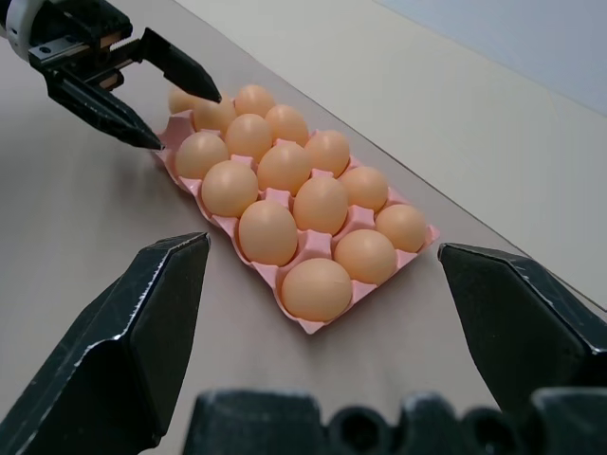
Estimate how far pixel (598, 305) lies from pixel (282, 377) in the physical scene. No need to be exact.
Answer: 26 centimetres or so.
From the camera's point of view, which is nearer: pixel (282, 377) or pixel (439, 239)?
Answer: pixel (282, 377)
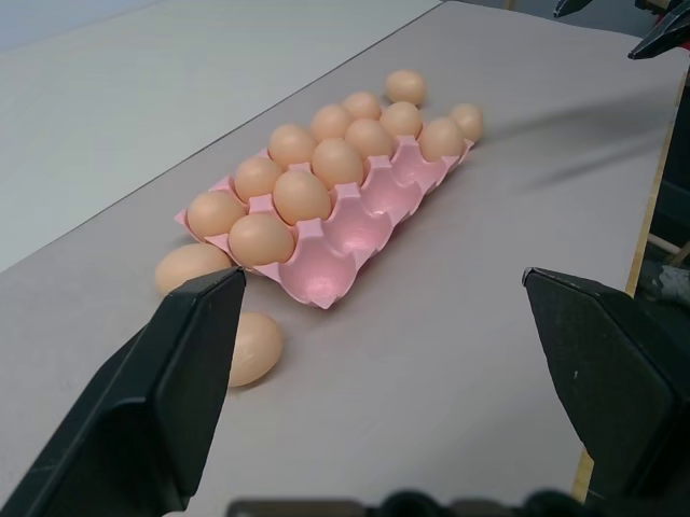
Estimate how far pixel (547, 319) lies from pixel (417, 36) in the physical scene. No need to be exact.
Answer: 62 centimetres or so.
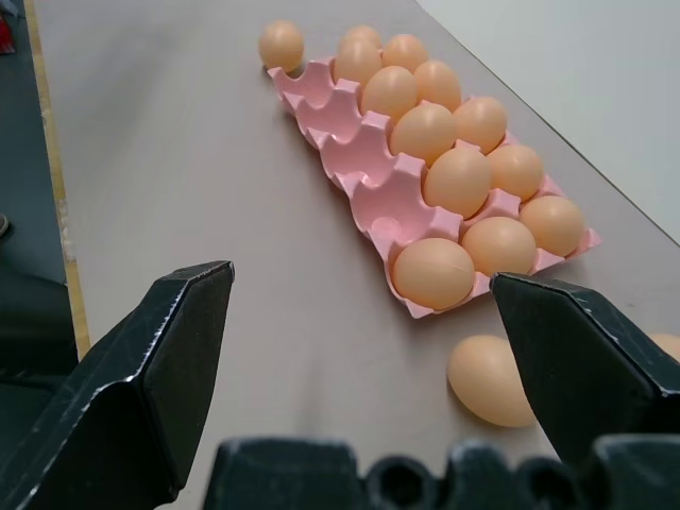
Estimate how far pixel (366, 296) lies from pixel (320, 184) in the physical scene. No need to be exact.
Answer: 10 centimetres or so.
